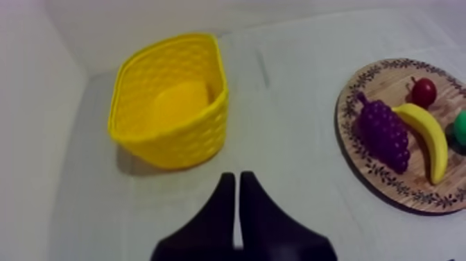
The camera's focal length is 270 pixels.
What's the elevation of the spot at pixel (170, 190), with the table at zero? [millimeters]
0
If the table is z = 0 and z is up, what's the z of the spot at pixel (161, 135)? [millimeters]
112
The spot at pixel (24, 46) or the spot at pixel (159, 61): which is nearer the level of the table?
spot at pixel (159, 61)
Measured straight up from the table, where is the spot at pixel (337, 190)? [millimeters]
0
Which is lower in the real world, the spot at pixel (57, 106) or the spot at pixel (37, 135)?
spot at pixel (57, 106)
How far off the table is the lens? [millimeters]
367
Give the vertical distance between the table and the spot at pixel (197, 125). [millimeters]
104
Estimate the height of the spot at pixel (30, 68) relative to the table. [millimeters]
185
